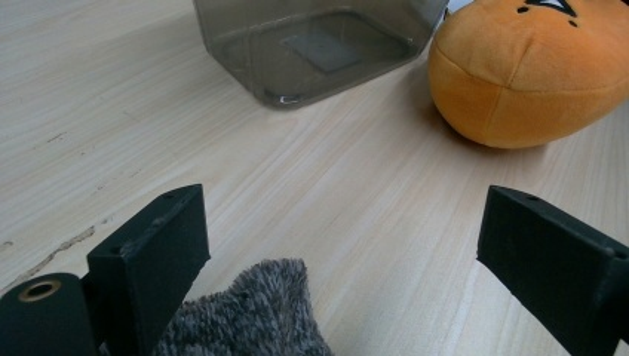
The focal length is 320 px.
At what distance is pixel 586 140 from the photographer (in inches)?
10.52

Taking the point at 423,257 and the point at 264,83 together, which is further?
the point at 264,83

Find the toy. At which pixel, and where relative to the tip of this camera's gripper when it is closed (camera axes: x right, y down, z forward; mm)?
[531,70], offset (111, -67, 64)

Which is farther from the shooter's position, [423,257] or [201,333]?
[423,257]

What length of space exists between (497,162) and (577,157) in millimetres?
72

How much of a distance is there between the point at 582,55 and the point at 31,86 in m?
0.364

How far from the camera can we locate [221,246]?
17.5 centimetres

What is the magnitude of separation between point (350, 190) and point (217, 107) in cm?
12.3

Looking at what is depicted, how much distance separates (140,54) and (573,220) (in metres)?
0.323

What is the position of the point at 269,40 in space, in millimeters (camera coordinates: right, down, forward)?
(-29, -89, 207)

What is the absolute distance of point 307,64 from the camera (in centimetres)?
22.7

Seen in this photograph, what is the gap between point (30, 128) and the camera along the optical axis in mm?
216

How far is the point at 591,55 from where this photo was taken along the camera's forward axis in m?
0.170

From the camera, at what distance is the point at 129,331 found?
0.062 m

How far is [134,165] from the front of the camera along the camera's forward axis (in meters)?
0.205

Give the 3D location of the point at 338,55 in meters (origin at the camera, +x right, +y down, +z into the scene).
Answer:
(0.018, -0.092, 0.240)

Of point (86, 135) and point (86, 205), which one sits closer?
point (86, 205)

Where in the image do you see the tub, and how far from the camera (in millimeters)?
[319,45], 220 millimeters

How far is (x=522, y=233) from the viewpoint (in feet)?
0.269
